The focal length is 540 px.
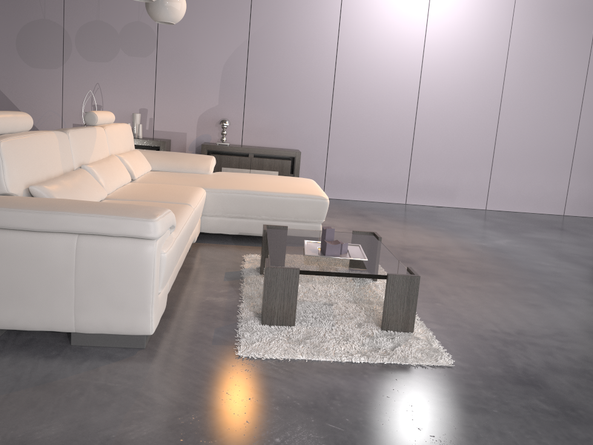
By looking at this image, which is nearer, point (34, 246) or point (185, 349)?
point (34, 246)

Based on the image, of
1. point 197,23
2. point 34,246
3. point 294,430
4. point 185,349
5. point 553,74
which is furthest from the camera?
point 553,74

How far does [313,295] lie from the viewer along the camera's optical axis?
287 centimetres

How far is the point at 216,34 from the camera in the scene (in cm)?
587

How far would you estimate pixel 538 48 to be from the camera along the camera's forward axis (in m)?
6.16

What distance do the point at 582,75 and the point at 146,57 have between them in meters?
5.06

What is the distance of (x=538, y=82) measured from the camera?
6.24m

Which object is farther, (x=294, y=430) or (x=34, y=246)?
(x=34, y=246)

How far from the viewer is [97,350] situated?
2085 millimetres

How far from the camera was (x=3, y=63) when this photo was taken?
18.9 ft

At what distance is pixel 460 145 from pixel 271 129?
225 centimetres

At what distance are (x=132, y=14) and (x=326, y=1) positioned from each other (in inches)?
84.2

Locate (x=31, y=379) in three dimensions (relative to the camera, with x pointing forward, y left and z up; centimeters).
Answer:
(183, 89, -53)

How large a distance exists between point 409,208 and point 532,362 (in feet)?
12.8

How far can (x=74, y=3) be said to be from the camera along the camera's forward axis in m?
5.69

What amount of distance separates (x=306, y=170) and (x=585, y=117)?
341 centimetres

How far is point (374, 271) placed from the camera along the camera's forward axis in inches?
97.9

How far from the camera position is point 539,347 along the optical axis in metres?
2.48

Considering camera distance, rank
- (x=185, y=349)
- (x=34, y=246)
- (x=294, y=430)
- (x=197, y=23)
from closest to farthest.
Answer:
(x=294, y=430)
(x=34, y=246)
(x=185, y=349)
(x=197, y=23)

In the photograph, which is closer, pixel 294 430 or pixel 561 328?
pixel 294 430

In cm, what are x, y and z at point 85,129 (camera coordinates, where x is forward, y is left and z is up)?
(325, 128, 57)

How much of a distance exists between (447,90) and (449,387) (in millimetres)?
4827

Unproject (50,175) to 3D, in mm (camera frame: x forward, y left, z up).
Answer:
(2608, 1197, 230)
